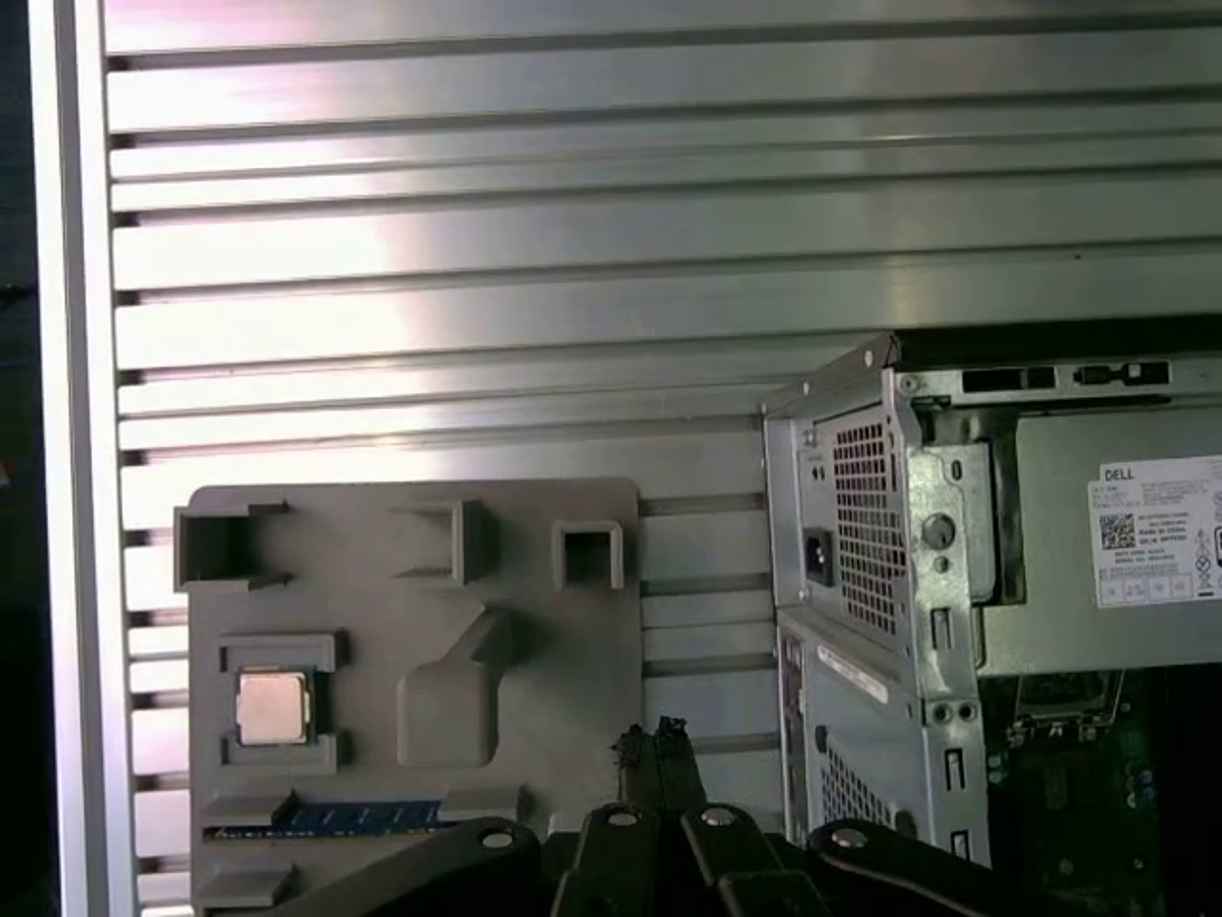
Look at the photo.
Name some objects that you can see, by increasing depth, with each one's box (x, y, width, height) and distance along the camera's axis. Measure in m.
1. blue RAM stick: [206, 800, 243, 41]; 0.345 m
2. CPU processor chip: [237, 671, 74, 74]; 0.349 m

